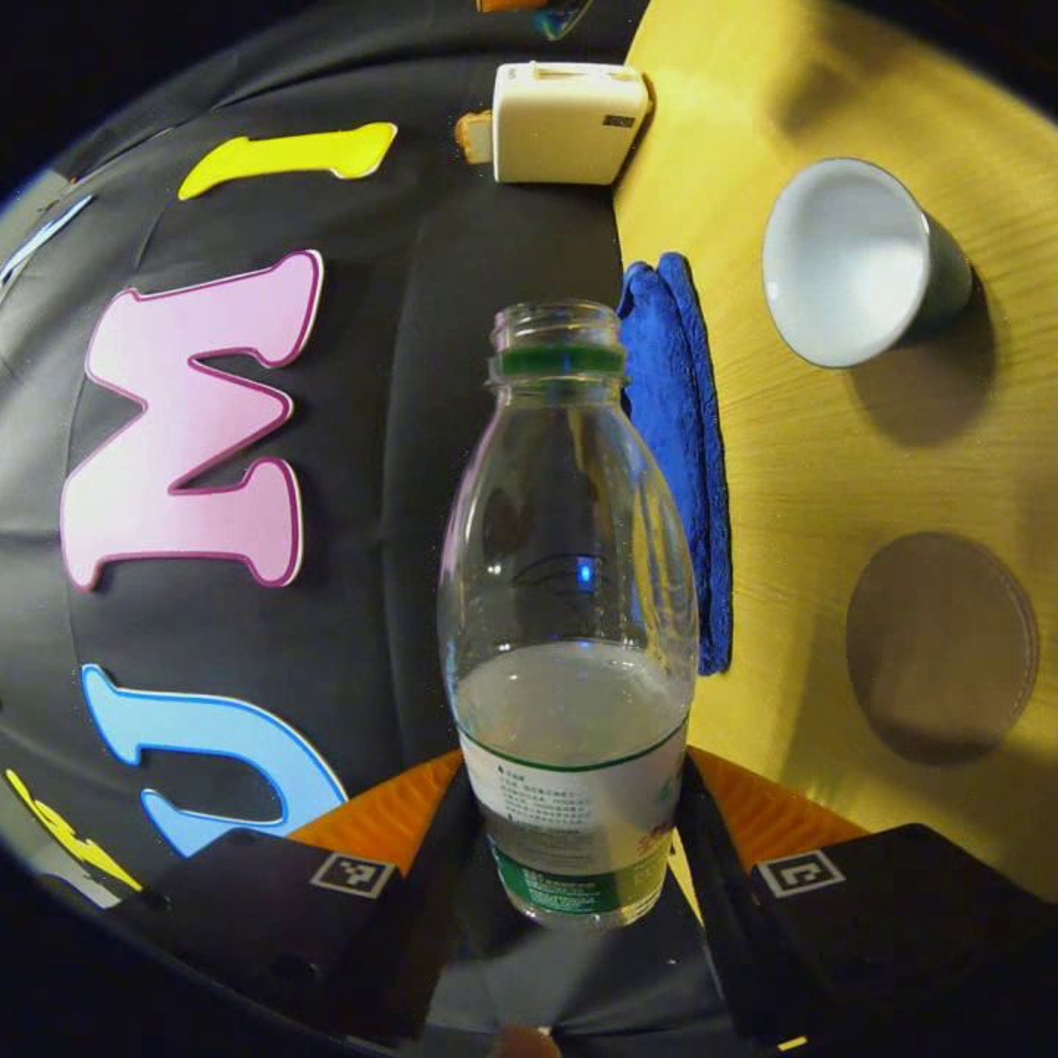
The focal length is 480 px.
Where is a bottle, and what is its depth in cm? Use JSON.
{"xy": [567, 570], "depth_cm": 8.8}
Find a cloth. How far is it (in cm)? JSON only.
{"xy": [653, 288], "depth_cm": 30.8}
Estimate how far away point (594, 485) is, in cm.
9.1
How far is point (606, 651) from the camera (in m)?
0.09
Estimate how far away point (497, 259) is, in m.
0.41
